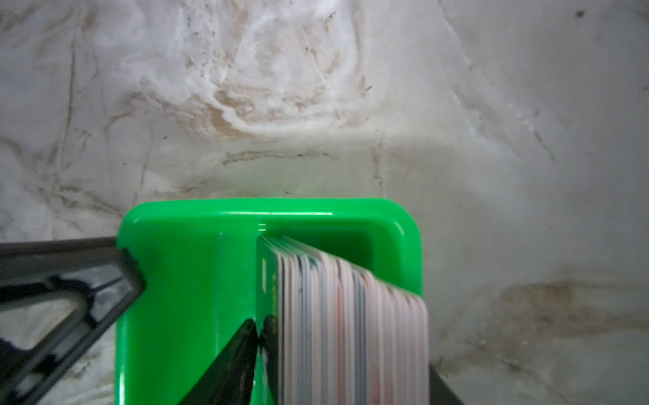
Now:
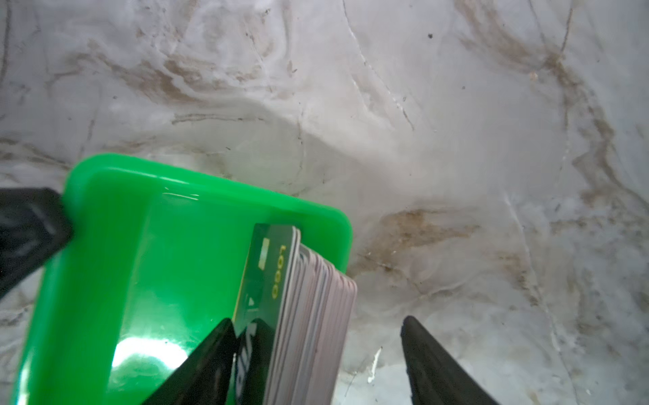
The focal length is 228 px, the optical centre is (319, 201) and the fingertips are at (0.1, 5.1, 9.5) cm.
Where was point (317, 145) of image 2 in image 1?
[402, 186]
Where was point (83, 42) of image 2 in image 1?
[136, 79]
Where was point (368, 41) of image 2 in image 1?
[474, 36]
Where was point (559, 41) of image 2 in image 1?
out of view
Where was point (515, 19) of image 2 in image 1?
out of view
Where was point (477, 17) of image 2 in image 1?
out of view
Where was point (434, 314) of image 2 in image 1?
out of view
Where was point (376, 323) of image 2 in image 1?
out of view
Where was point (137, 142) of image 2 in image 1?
[187, 187]
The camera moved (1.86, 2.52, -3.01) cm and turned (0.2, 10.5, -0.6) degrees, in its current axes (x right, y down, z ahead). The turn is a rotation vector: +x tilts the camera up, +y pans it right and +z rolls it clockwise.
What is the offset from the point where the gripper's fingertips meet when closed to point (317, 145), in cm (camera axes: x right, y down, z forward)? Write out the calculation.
Same point in image 1: (402, 186)
Lens distortion: small
With the camera's turn undone = (402, 186) rotated by (-0.2, -10.5, 0.6) degrees = (357, 188)
Parallax in y = 188 − 145 = 43 px
Pixels from centre = 188 − 201 = -13 px
Depth = (focal length × move down − pixels from centre × move ahead) / parallax = (228 × 2.52 − (-13) × (-3.01)) / 43 = (574.56 − 39.13) / 43 = 535.43 / 43 = 12.5 cm
Right of the camera ≈ -0.1 cm
Down from the camera ≈ -2.9 cm
Offset = (right, down, depth) − fingertips = (-0.1, -2.9, 12.5) − (0.1, 5.1, 9.5) = (-0.2, -8.0, 3.0) cm
Would the fingertips close on that exact spot? no
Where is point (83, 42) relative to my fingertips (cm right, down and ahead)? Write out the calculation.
Same point in image 1: (136, 79)
Lens distortion: small
With the camera's turn undone = (136, 79) rotated by (-0.2, -10.5, 0.6) degrees = (57, 54)
Parallax in x = 57 − 83 = -26 px
Pixels from centre = 57 − 319 = -262 px
Depth = (focal length × move right − pixels from centre × move ahead) / parallax = (228 × 1.86 − (-262) × (-3.01)) / (-26) = (424.08 − 788.62) / (-26) = -364.54 / (-26) = 14.0 cm
Right of the camera ≈ -14.5 cm
Down from the camera ≈ -9.2 cm
Offset = (right, down, depth) − fingertips = (-14.5, -9.2, 14.0) − (0.1, 5.1, 9.5) = (-14.6, -14.3, 4.5) cm
Would the fingertips close on that exact spot? no
